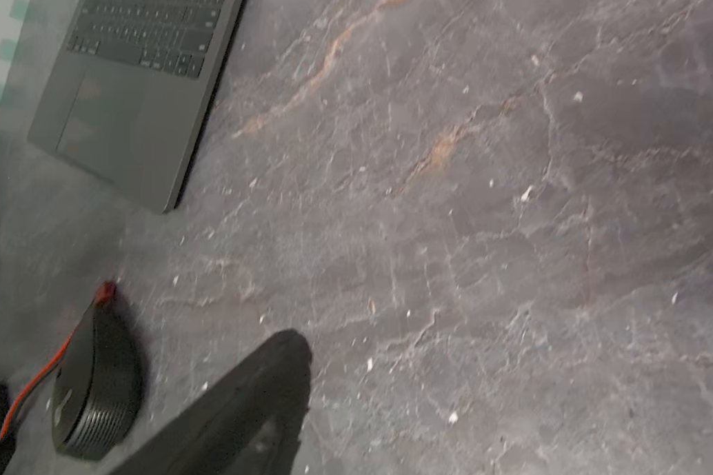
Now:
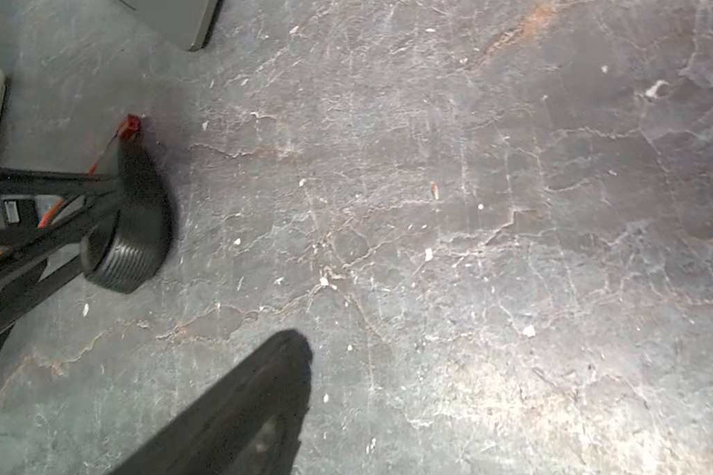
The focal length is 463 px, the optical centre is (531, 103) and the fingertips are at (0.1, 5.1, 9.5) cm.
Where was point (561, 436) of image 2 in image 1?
out of view
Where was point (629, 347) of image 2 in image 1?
[528, 414]
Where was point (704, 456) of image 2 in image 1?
out of view
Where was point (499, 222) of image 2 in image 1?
[423, 324]
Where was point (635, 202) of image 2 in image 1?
[522, 287]
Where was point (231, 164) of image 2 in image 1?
[199, 313]
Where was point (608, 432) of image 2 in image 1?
out of view
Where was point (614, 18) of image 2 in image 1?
[494, 142]
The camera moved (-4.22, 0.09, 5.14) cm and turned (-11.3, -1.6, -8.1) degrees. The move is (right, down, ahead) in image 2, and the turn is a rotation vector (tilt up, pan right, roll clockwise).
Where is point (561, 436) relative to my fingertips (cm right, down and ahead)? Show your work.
Same point in image 1: out of view, so can't triangulate
Depth by eye ≈ 16.2 cm
Right of the camera ≈ 1.1 cm
Down from the camera ≈ 10.9 cm
From the fingertips = (right, down, depth) − fingertips = (1.1, 10.9, 16.2) − (0.1, 5.1, 9.5) = (1.0, 5.8, 6.7) cm
Between the fingers? no
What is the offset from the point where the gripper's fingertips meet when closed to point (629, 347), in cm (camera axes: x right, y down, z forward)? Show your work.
Same point in image 1: (528, 414)
Lens distortion: small
With the camera's turn undone = (528, 414) rotated by (11.3, 1.6, 8.1) degrees = (507, 293)
Disparity in x = 507 − 629 = -122 px
Pixels from centre = 507 − 531 = -24 px
Depth = (focal length × move right − pixels from centre × move ahead) / disparity = (463 × (-4.22) − (-24) × 5.14) / (-122) = (-1953.86 − (-123.36)) / (-122) = -1830.5 / (-122) = 15.0 cm
Right of the camera ≈ 3.2 cm
Down from the camera ≈ 7.4 cm
From the fingertips = (right, down, depth) − fingertips = (3.2, 7.4, 15.0) − (0.1, 5.1, 9.5) = (3.1, 2.3, 5.5) cm
Between the fingers? no
